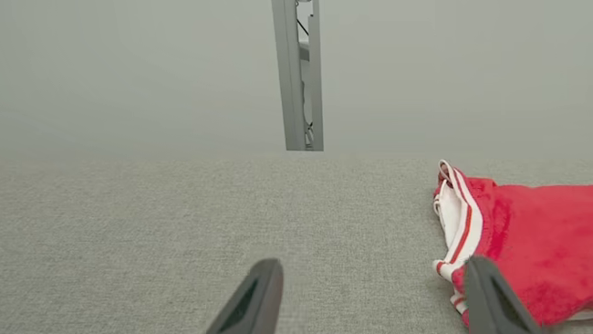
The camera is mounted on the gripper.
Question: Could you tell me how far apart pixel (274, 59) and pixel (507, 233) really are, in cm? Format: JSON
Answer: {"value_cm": 56}

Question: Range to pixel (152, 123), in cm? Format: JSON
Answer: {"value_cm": 84}

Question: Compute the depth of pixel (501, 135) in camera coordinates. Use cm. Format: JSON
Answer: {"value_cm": 78}

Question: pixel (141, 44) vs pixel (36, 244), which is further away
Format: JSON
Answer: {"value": "pixel (141, 44)"}

